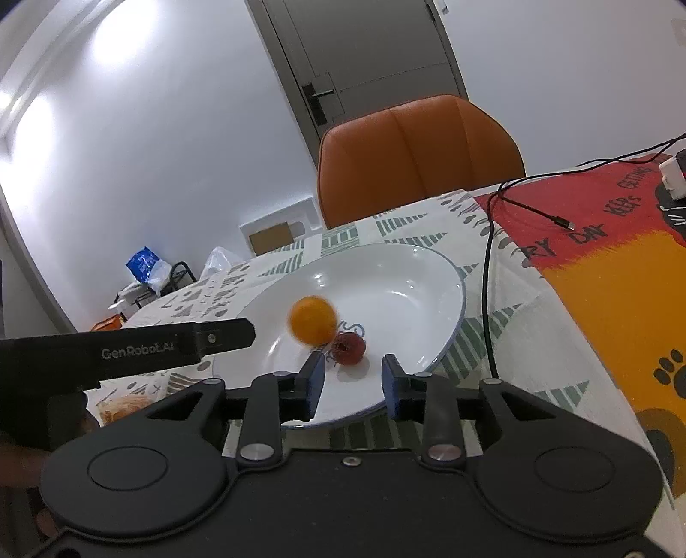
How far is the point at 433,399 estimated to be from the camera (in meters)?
0.082

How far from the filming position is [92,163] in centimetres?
149.0

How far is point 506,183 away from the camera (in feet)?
1.489

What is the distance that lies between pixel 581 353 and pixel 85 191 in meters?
2.540

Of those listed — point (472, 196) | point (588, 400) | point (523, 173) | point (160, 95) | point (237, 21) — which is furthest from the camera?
point (160, 95)

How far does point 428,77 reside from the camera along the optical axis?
1.361 metres

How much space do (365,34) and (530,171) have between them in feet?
3.411

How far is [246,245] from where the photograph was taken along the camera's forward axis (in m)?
1.816

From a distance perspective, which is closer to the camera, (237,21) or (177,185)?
(237,21)

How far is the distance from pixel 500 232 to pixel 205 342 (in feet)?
0.913

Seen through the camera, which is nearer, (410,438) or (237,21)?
(410,438)

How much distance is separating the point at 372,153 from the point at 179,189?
1453 mm

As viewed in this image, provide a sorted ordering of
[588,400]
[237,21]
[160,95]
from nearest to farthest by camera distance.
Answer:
1. [588,400]
2. [237,21]
3. [160,95]

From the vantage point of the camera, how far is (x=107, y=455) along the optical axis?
0.044 m

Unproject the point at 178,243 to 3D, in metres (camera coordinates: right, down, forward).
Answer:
(-1.099, -0.253, 1.805)

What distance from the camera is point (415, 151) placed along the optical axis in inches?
27.55

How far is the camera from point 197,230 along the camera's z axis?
1769 millimetres

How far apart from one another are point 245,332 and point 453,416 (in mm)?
126

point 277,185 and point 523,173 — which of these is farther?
point 277,185

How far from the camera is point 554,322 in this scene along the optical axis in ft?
0.593

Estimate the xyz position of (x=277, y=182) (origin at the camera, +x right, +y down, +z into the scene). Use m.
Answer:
(-0.405, -0.549, 1.646)

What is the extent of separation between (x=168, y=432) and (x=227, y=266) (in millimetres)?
1722

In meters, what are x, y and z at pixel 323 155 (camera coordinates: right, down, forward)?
(-0.063, -0.281, 0.664)
